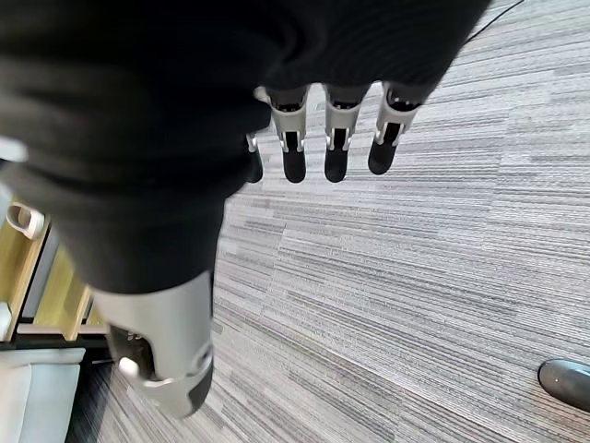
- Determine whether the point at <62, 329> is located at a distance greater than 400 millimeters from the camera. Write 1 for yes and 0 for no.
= 1
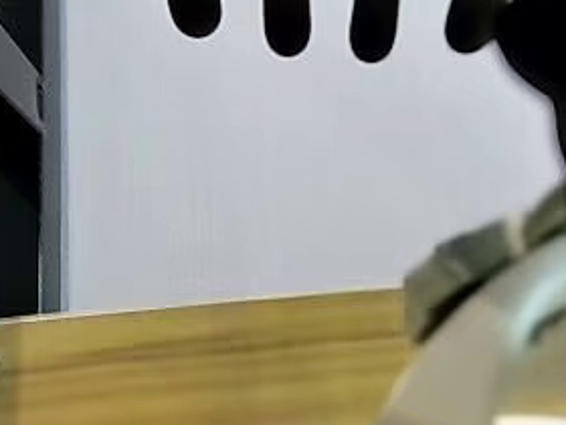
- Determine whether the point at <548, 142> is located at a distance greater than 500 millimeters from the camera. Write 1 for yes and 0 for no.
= 0
